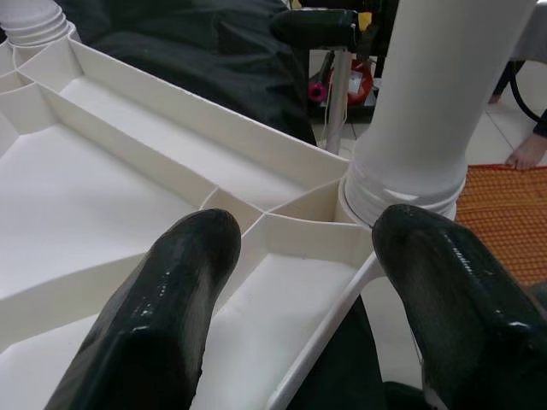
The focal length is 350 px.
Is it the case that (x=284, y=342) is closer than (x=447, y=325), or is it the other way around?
(x=447, y=325)

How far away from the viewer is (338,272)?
0.153m

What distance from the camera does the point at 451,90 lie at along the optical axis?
106 mm

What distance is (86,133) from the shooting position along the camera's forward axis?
0.229 meters

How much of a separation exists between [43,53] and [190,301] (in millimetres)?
280

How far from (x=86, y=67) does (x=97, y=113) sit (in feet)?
0.164

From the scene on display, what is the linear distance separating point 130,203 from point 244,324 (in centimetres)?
9.9

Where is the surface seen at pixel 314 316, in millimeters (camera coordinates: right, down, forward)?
(15, 46, 138)

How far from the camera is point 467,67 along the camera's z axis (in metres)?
0.101

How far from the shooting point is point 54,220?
18.3 cm

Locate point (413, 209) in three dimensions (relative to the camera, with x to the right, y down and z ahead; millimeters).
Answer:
(35, 2, 89)

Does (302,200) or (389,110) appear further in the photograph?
(302,200)

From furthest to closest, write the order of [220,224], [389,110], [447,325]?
1. [389,110]
2. [220,224]
3. [447,325]

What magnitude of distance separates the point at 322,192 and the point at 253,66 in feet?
0.533

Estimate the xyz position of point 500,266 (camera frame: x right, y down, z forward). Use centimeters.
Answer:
(4.2, 1.2, 6.4)

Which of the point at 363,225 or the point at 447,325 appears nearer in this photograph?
the point at 447,325

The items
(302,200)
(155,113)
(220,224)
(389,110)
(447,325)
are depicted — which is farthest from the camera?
(155,113)

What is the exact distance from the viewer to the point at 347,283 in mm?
147

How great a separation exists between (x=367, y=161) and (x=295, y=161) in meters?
0.063

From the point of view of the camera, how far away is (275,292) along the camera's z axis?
14.7 cm

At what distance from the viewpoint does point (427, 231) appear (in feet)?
0.246

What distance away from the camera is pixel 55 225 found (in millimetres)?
180

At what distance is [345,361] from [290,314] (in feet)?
0.096
